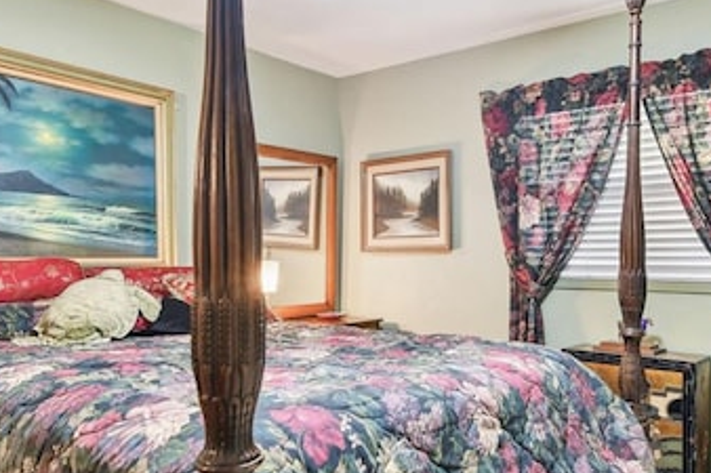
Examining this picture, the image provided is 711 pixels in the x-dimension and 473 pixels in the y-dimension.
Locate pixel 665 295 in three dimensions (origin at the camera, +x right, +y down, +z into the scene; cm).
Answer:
(159, 30, 310)

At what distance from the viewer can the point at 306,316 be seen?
14.5ft

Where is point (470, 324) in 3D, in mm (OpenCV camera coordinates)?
(737, 562, 3956)

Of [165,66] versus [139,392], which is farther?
[165,66]

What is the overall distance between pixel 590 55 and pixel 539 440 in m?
2.49

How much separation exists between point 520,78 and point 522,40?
0.22m

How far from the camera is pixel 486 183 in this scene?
153 inches

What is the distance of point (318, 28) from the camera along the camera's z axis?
150 inches

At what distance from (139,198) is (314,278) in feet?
4.95

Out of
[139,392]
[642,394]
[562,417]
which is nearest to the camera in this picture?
[139,392]

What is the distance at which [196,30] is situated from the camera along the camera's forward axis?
3875mm

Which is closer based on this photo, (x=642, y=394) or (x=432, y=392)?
(x=432, y=392)

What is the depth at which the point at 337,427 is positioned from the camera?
1.25m

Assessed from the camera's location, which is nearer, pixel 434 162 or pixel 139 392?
pixel 139 392

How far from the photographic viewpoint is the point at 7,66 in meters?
3.07

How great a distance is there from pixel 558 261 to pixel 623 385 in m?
1.37

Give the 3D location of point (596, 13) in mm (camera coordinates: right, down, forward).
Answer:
(1313, -1206, 3379)

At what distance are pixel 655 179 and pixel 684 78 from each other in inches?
20.2

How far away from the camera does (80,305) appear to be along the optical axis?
2559 millimetres

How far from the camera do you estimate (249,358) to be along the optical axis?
83cm

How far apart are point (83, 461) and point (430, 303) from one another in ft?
10.2

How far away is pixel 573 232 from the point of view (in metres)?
3.41

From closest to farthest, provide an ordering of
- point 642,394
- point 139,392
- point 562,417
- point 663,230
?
point 139,392 → point 562,417 → point 642,394 → point 663,230
